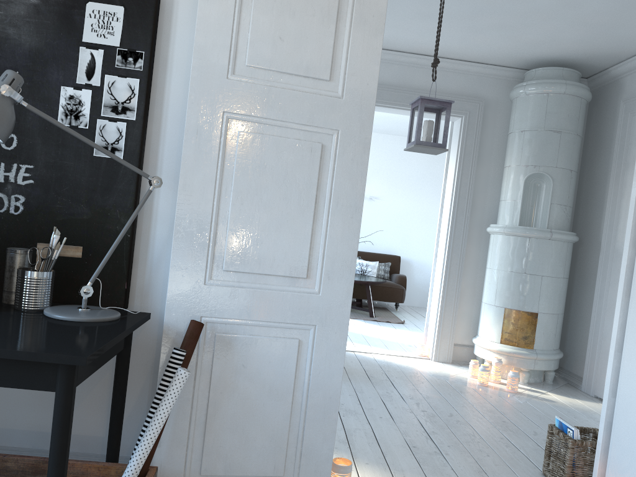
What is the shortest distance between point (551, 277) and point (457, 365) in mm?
1196

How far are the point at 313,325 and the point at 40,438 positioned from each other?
3.66ft

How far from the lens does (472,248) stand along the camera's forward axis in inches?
207

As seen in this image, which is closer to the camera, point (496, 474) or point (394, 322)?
point (496, 474)

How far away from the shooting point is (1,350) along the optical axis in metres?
1.29

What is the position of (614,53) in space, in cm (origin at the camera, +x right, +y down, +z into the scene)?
(240, -158, 446)

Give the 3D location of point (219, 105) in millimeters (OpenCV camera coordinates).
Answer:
(-340, -492, 1900)

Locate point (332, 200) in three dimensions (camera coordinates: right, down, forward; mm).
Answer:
(53, -176, 2012)

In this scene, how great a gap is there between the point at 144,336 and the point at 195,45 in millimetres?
1070

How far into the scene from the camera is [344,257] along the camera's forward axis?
203 centimetres

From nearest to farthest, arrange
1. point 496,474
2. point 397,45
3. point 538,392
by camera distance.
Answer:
point 496,474 < point 538,392 < point 397,45

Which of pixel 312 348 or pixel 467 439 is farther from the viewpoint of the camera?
pixel 467 439

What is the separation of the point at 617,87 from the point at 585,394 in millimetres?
2670

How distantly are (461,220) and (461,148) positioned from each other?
668 millimetres

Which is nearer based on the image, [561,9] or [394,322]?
[561,9]

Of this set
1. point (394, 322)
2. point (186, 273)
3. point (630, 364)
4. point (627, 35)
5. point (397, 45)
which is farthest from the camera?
point (394, 322)

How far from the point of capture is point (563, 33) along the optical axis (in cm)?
419

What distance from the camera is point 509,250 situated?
477 centimetres

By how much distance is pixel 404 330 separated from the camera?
22.4 feet

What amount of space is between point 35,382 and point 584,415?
12.6ft

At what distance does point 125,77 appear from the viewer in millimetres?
1974

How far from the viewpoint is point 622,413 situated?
7.90ft

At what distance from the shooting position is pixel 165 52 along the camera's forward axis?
203 centimetres
